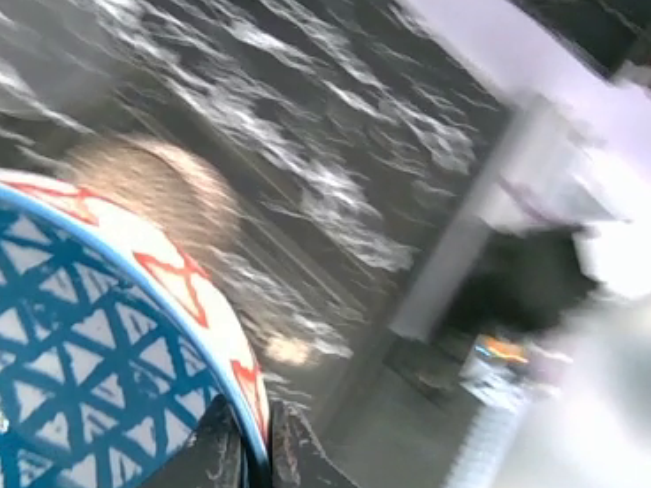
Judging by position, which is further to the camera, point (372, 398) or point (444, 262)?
point (444, 262)

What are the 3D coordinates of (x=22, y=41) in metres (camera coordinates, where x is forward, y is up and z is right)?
(0.532, 0.156, -0.235)

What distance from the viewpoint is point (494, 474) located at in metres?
0.629

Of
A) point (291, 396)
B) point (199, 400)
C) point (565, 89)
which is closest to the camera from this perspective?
point (199, 400)

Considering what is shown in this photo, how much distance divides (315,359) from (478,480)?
0.633 feet

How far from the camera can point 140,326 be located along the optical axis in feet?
0.521

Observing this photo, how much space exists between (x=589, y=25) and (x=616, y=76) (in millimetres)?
28

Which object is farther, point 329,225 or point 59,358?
point 329,225

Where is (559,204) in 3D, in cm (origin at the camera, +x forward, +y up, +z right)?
(79.0, 4.2, 25.7)

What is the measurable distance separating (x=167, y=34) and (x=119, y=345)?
1.613ft

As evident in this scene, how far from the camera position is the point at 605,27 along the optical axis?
34.5 cm

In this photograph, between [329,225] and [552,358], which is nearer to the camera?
[329,225]

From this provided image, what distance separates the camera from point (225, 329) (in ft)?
0.402

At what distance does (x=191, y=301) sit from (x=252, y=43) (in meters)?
0.561

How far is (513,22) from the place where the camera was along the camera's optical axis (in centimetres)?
80.5

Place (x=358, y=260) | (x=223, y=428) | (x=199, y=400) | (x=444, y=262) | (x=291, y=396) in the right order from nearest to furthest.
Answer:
(x=223, y=428)
(x=199, y=400)
(x=291, y=396)
(x=358, y=260)
(x=444, y=262)

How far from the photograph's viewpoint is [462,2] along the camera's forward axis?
2.678ft

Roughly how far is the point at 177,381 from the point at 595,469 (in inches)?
25.52

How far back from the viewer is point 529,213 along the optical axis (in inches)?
29.97

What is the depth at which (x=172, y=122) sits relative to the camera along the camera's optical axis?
1.893 ft

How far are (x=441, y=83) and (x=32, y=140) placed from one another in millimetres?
428

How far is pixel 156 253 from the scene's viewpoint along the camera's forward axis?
0.124 metres

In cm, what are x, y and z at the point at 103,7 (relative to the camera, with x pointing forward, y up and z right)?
(57.9, 19.5, -18.4)
